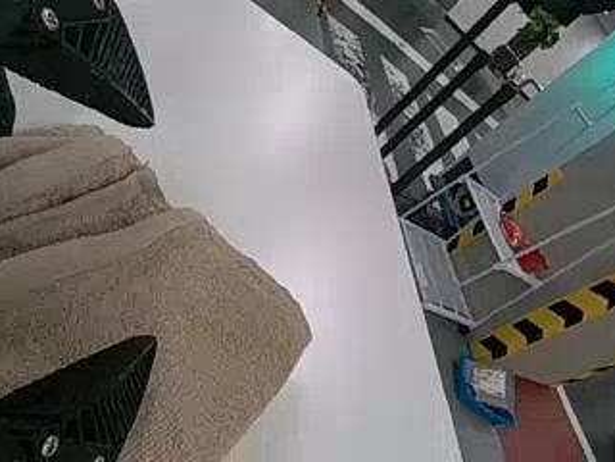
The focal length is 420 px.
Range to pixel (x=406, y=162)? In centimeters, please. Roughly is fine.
296 centimeters
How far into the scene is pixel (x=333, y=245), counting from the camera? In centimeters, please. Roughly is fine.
42 centimeters
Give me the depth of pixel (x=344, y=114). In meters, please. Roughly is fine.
0.64 meters
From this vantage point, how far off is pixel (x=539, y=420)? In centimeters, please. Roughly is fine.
213 centimeters
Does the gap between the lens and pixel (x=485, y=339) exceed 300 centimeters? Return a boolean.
false
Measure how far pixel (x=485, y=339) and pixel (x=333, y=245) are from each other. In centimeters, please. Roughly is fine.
189 centimeters
